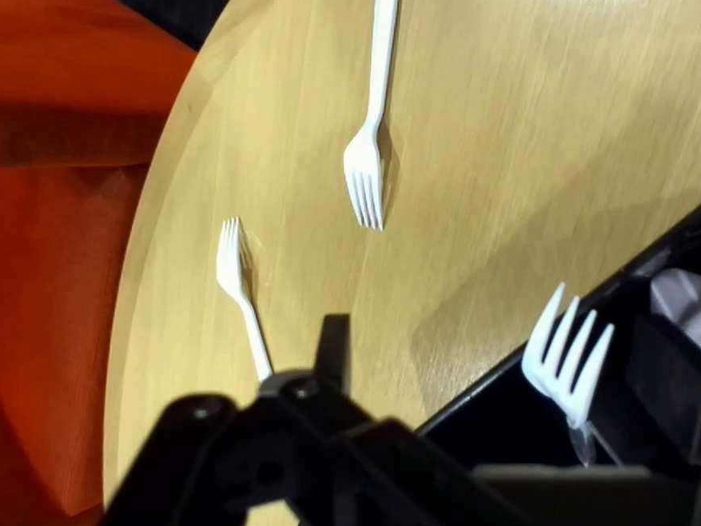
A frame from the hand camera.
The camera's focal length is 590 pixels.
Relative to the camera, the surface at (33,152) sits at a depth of 64.8 cm.
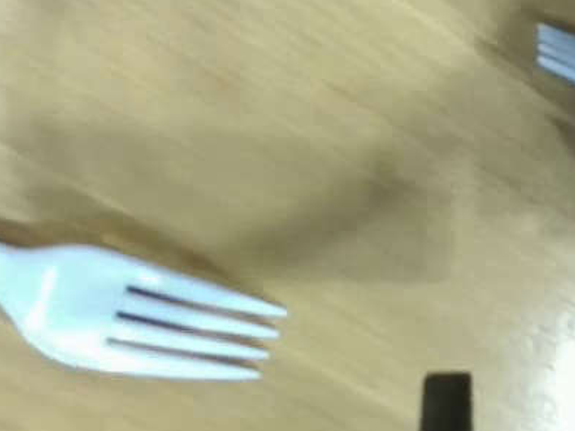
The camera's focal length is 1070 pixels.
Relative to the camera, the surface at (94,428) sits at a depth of 24.9 cm.
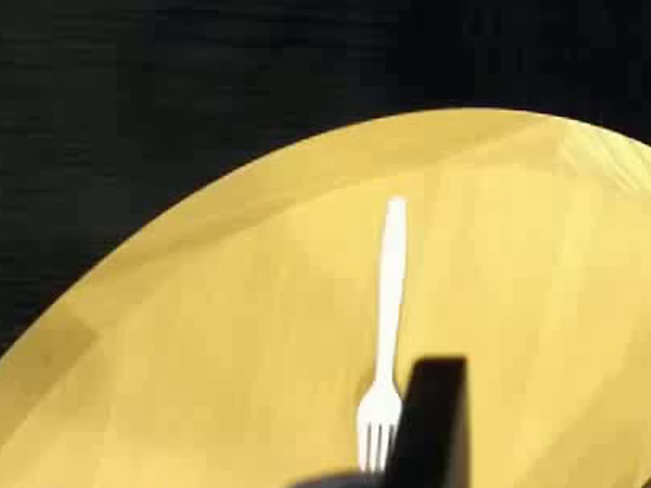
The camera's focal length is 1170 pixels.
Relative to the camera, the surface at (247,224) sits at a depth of 67.6 cm.
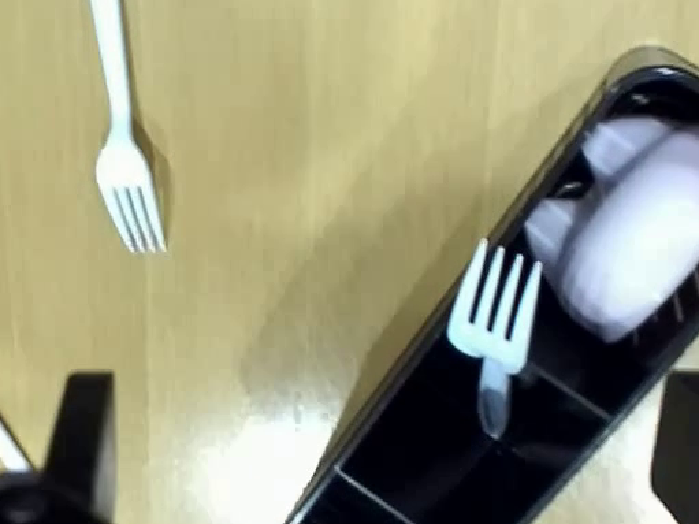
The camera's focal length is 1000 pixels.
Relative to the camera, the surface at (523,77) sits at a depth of 39.8 cm.
